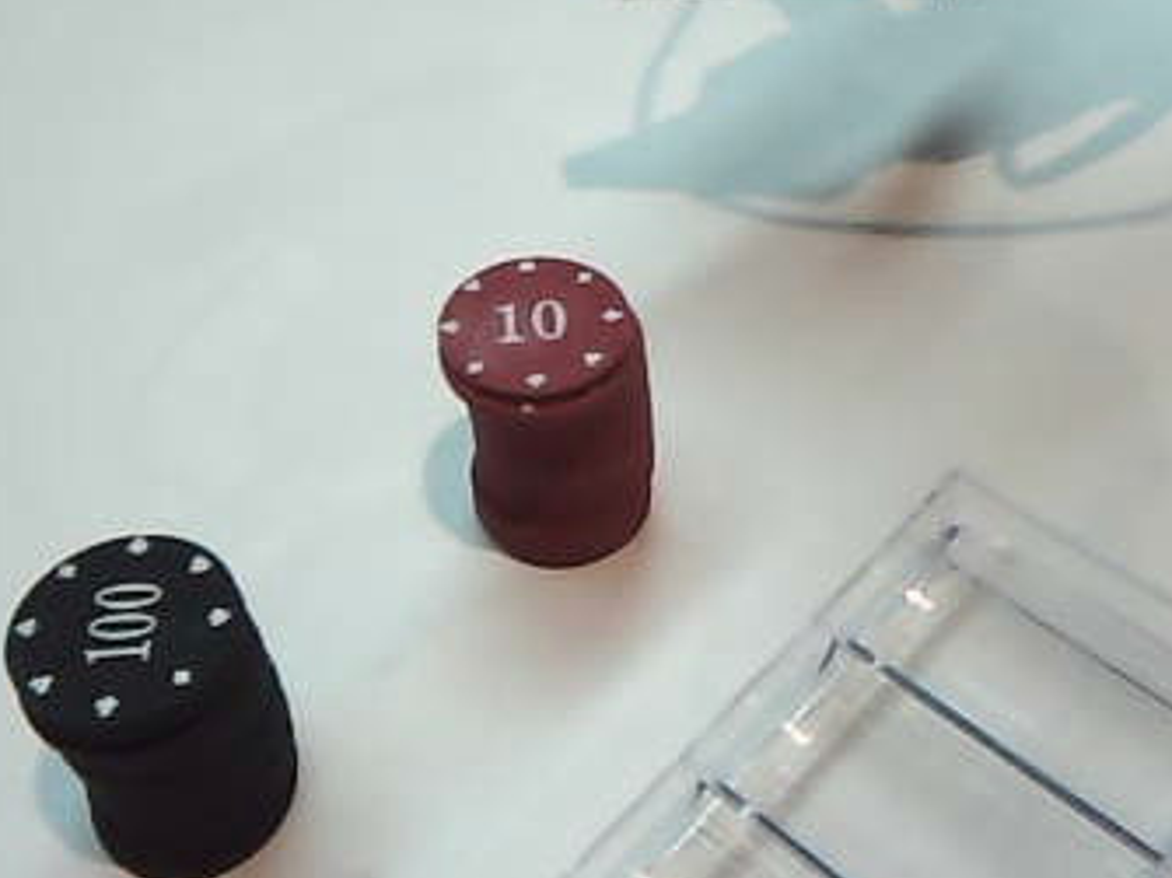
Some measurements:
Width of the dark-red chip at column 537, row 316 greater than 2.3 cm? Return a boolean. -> true
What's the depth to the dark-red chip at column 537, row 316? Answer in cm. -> Roughly 31.6 cm from the viewpoint.
